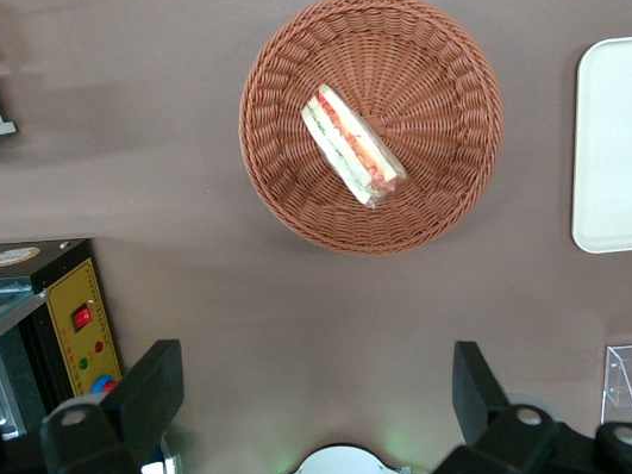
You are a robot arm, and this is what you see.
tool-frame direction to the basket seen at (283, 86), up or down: up
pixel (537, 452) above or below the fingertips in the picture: below
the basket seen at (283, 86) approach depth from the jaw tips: 40.2 centimetres
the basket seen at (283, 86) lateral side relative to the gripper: left
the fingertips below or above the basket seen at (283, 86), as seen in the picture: below
